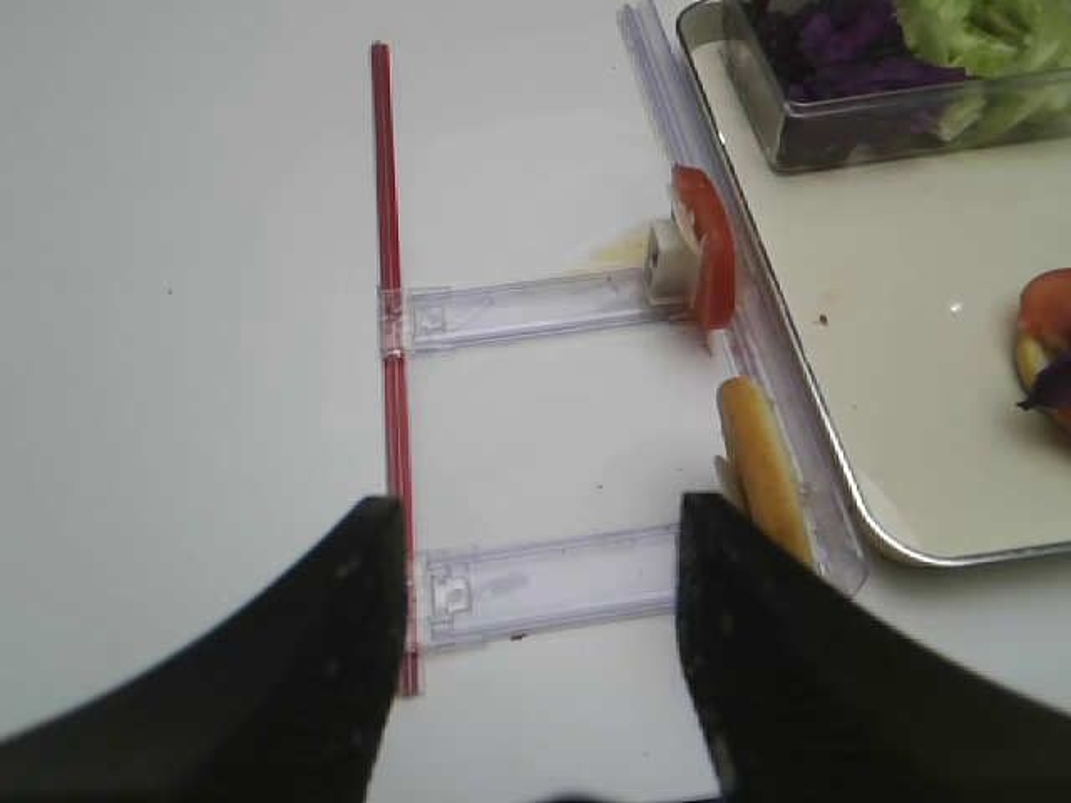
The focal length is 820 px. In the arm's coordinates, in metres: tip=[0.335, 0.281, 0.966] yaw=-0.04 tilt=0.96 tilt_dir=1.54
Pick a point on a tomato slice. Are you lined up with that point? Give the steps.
Tomato slice: at (715, 293)
Spot straight below the gripper: (542, 767)
Offset right in the picture ~ 0.078 m
Offset up in the picture ~ 0.182 m
Picture right, in the arm's axes = (cos(yaw), sin(yaw)) = (cos(-0.04), sin(-0.04)) = (0.999, -0.040)
Picture up, in the arm's axes = (-sin(yaw), cos(yaw)) = (0.040, 0.999)
Move = offset right * picture right + offset up * picture up = 0.078 * (0.999, -0.040) + 0.182 * (0.040, 0.999) = (0.085, 0.179) m
New position = tip + move = (0.335, 0.281) + (0.085, 0.179) = (0.420, 0.460) m
Distance to move = sqrt(0.085**2 + 0.179**2) = 0.198 m
Lined up (within 0.02 m)? 0.198 >= 0.02, so no
